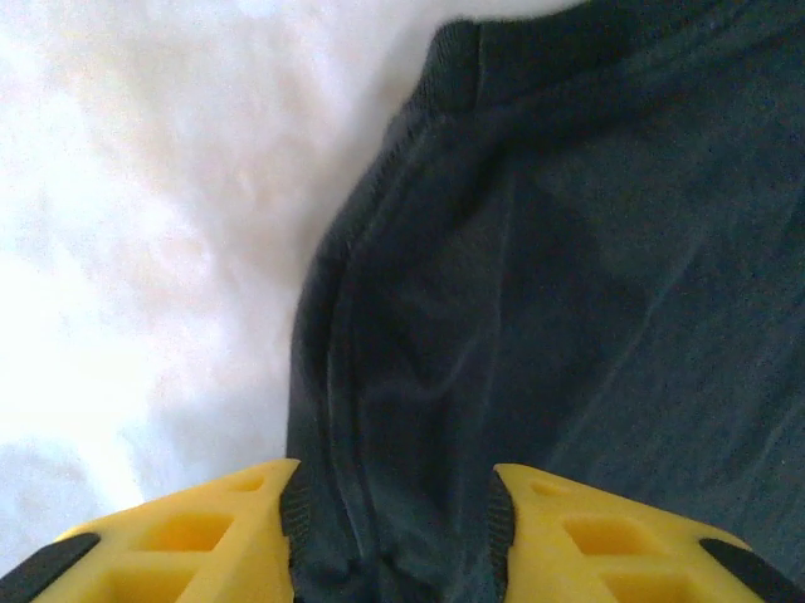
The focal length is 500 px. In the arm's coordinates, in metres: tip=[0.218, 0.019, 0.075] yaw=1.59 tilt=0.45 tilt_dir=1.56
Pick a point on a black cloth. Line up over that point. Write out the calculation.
Black cloth: pixel (555, 285)
Going straight down, the gripper lands at: (302, 331)
Gap right in the image ≈ 0.093 m
Gap up in the image ≈ -0.001 m
Image right, in the arm's axes = (cos(yaw), sin(yaw)) = (cos(1.59), sin(1.59)) = (-0.019, 1.000)
Image up, in the arm's axes = (-sin(yaw), cos(yaw)) = (-1.000, -0.019)
Move = gap right · image right + gap up · image up = 0.093 · (-0.019, 1.000) + (-0.001) · (-1.000, -0.019) = (-0.001, 0.093) m
New position = tip + move = (0.218, 0.019) + (-0.001, 0.093) = (0.217, 0.112) m
Distance to move = √((-0.001)² + 0.093²) = 0.093 m
Lined up before moving (within 0.02 m)? 0.093 ≥ 0.02, so no
